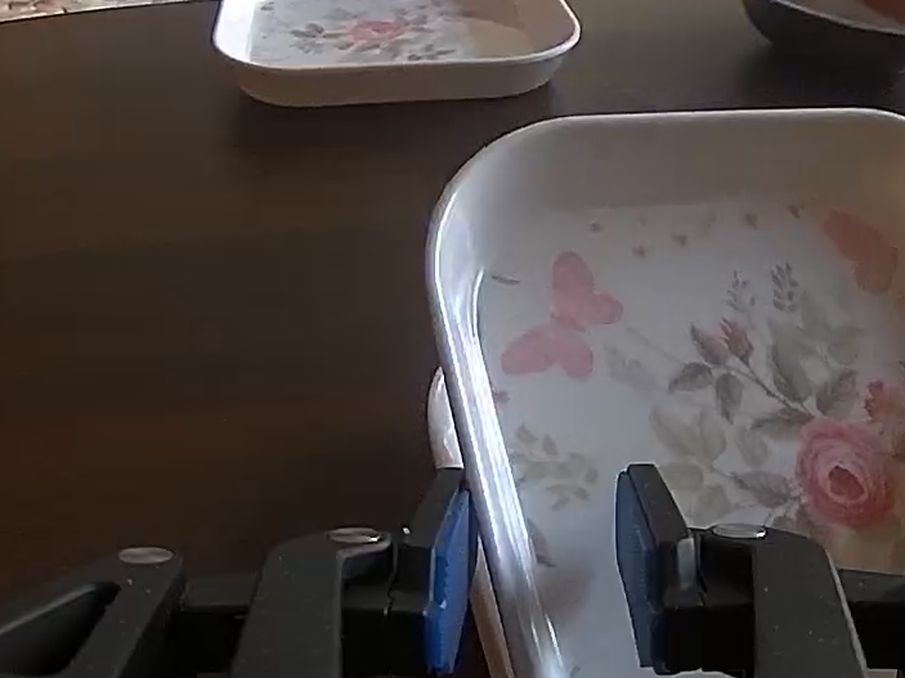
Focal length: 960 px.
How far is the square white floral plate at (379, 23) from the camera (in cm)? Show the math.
Physical span ≈ 15.1 cm
Edges: (215, 30), (574, 19)
Span in the image = √((574 − 215)² + (30 − 19)²) = 359 px
Distance = focal length × physical span / span in the image = 960 × 15.1 / 359 = 40.4 cm
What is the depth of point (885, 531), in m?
0.173
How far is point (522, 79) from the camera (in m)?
0.364
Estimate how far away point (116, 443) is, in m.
0.210
